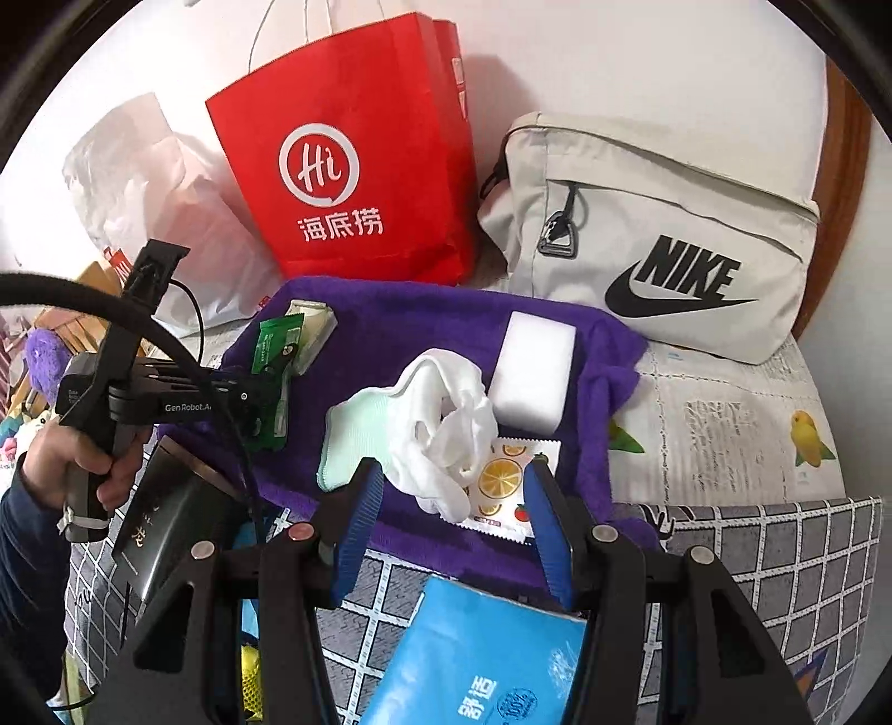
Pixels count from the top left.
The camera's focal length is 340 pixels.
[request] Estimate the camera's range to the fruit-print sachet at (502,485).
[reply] Estimated at 19.5 cm.
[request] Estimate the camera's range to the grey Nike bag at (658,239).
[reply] Estimated at 21.0 cm.
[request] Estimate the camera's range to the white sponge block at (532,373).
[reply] Estimated at 22.2 cm.
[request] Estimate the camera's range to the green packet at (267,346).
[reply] Estimated at 27.9 cm.
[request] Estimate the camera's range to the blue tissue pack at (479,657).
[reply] Estimated at 10.8 cm.
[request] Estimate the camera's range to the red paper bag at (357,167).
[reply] Estimated at 23.9 cm.
